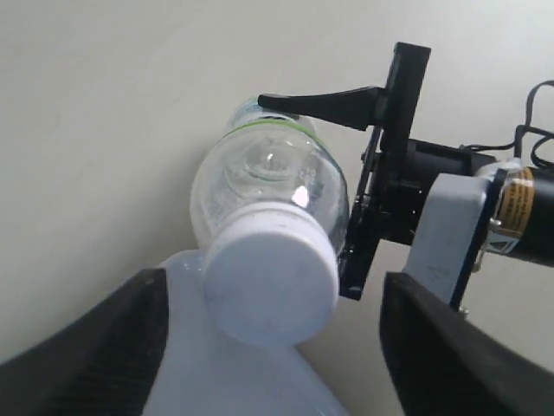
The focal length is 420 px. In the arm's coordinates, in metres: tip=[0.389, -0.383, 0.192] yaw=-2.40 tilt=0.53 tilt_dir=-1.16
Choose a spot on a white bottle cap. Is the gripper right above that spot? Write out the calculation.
White bottle cap: pixel (273, 286)
Spot straight below the gripper: (281, 302)
Offset right in the picture ≈ -0.003 m
Offset up in the picture ≈ 0.004 m
Picture right, in the arm's axes = (cos(yaw), sin(yaw)) = (cos(-2.40), sin(-2.40)) = (-0.737, -0.675)
Picture up, in the arm's axes = (-sin(yaw), cos(yaw)) = (0.675, -0.737)
Move = offset right · picture right + offset up · picture up = -0.003 · (-0.737, -0.675) + 0.004 · (0.675, -0.737) = (0.005, -0.001) m
Target = tip + move = (0.389, -0.383) + (0.005, -0.001) = (0.394, -0.384) m
Length of the move = √(0.005² + (-0.001)²) = 0.005 m
Lined up (within 0.02 m)? 0.005 < 0.02, so yes
